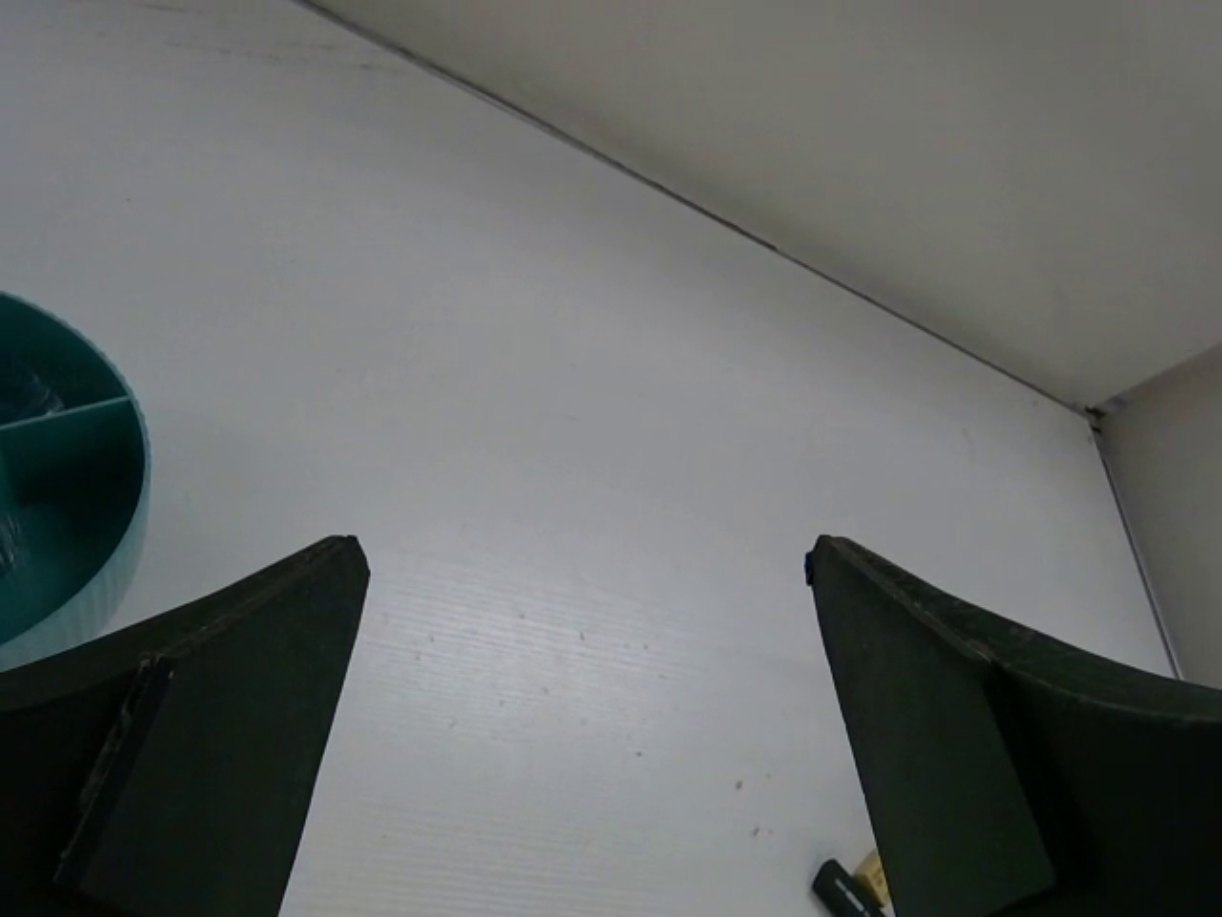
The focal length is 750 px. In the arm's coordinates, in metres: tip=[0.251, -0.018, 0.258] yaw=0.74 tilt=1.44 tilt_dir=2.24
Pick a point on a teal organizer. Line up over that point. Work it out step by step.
Teal organizer: pixel (73, 453)
Spot straight below the gripper: (331, 750)
Offset right in the image ≈ -0.125 m
Offset up in the image ≈ 0.087 m
Image right, in the arm's axes = (cos(yaw), sin(yaw)) = (cos(0.74), sin(0.74)) = (0.738, 0.674)
Image up, in the arm's axes = (-sin(yaw), cos(yaw)) = (-0.674, 0.738)
Move = offset right × image right + offset up × image up = -0.125 × (0.738, 0.674) + 0.087 × (-0.674, 0.738) = (-0.151, -0.020) m
Target = tip + move = (0.251, -0.018) + (-0.151, -0.020) = (0.100, -0.038) m
Distance to move = √((-0.151)² + (-0.020)²) = 0.152 m
Lined up before moving (within 0.02 m)? 0.152 ≥ 0.02, so no
